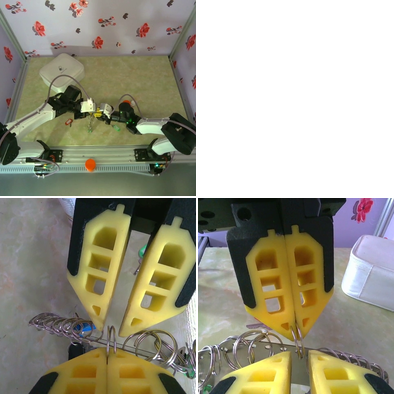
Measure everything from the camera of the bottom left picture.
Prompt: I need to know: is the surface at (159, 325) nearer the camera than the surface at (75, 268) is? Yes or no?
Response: No

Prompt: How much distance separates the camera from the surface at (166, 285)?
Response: 3.2 in

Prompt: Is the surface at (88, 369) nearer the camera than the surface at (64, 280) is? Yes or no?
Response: Yes

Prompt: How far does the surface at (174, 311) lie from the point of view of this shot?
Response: 3.1 in

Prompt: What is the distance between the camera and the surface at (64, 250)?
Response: 10.9 in

